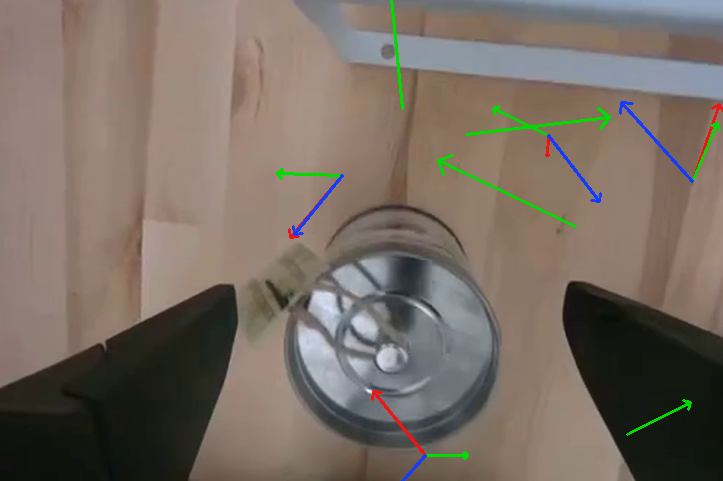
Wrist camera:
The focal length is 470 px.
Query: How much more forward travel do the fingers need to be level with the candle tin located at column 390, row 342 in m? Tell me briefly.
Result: I'd say 0.046 m.
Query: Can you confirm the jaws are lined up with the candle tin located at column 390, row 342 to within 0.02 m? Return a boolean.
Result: false
